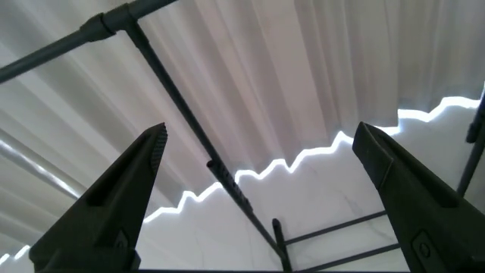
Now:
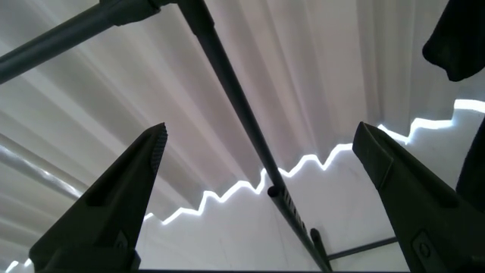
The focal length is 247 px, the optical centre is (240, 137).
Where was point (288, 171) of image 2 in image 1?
[258, 173]
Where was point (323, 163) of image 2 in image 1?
[289, 167]
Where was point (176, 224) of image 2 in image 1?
[156, 223]
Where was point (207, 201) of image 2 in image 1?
[186, 200]
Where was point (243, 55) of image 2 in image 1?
[211, 69]
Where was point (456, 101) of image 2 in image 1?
[399, 110]
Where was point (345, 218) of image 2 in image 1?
[305, 212]
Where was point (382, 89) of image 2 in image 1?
[335, 100]
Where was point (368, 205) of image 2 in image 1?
[325, 201]
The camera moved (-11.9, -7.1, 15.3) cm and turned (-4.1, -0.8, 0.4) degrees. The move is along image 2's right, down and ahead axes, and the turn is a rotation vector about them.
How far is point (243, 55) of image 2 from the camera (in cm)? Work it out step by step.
Same point in image 1: (211, 69)
Lens distortion: small
Corrected for the turn = (211, 69) rotated by (4.1, 0.8, -0.4) degrees = (213, 50)
Disparity in x = 213 - 243 = -30 px
Pixels from centre = 213 - 240 = -27 px
Depth = (focal length · move right - pixels from centre · move ahead) / disparity = (247 · (-11.9) - (-27) · 15.3) / (-30) = (-2939.3 - (-413.1)) / (-30) = -2526.2 / (-30) = 84.2 cm
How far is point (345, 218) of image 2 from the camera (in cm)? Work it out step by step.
Same point in image 1: (305, 212)
Lens distortion: small
Corrected for the turn = (305, 212) rotated by (4.1, 0.8, -0.4) degrees = (308, 193)
Disparity in x = 308 - 345 = -37 px
Pixels from centre = 308 - 240 = 68 px
Depth = (focal length · move right - pixels from centre · move ahead) / disparity = (247 · (-11.9) - 68 · 15.3) / (-37) = (-2939.3 - 1040.4) / (-37) = -3979.7 / (-37) = 107.6 cm
